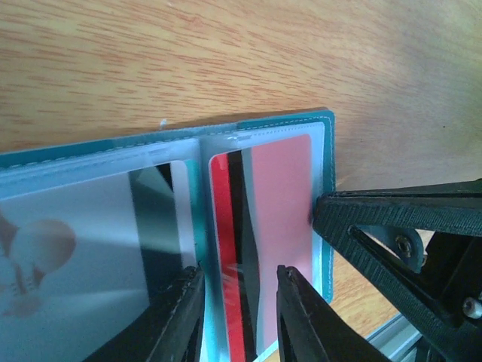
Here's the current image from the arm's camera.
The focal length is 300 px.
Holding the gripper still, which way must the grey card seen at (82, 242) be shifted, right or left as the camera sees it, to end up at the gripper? right
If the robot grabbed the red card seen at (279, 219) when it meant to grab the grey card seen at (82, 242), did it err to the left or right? right
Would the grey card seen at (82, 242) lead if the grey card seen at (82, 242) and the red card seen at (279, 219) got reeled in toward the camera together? yes
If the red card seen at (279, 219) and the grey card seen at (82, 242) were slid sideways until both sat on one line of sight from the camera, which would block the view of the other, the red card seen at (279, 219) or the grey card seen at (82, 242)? the grey card
